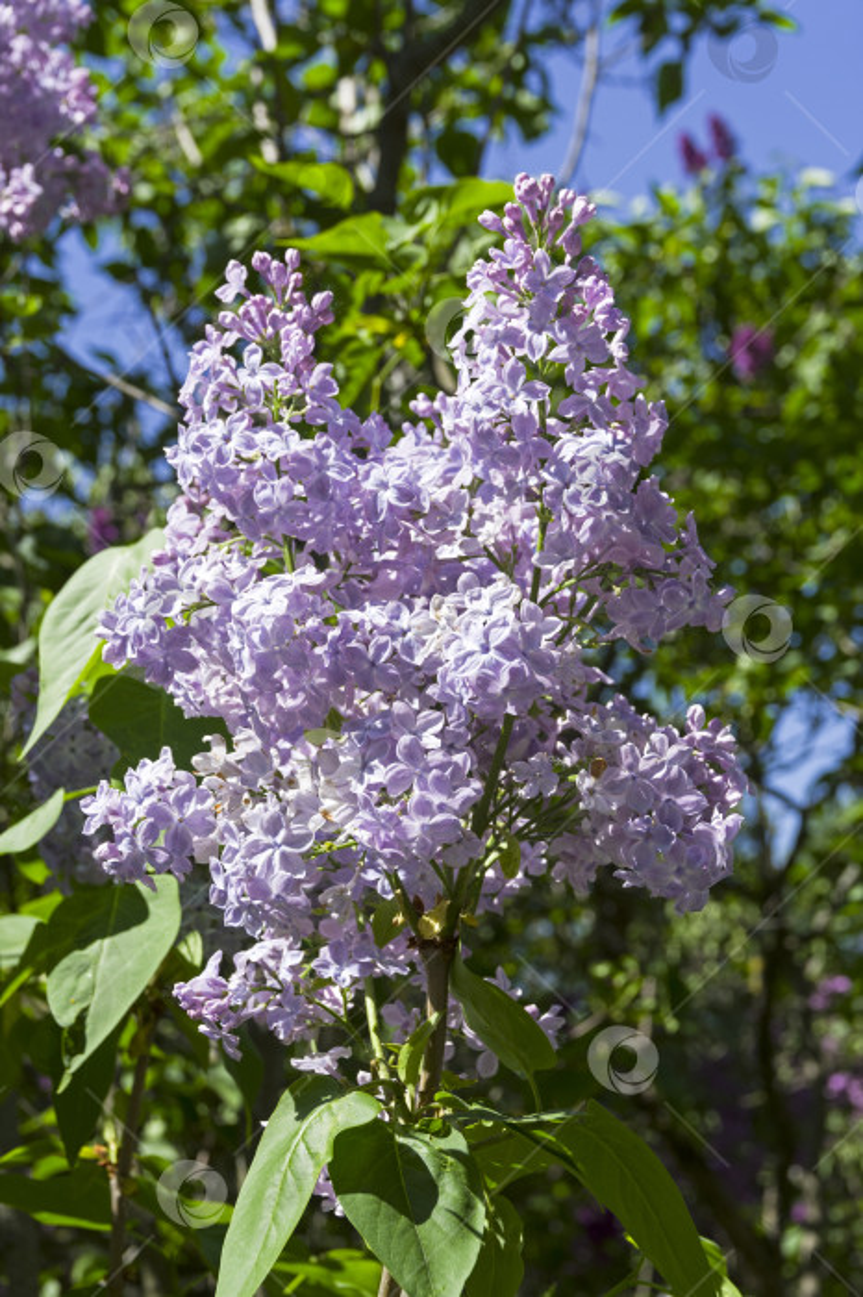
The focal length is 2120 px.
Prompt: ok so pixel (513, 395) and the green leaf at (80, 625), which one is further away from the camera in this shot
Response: the green leaf at (80, 625)

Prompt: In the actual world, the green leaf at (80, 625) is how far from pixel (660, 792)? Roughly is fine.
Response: 18 cm

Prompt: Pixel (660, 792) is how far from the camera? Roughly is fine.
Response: 46 cm

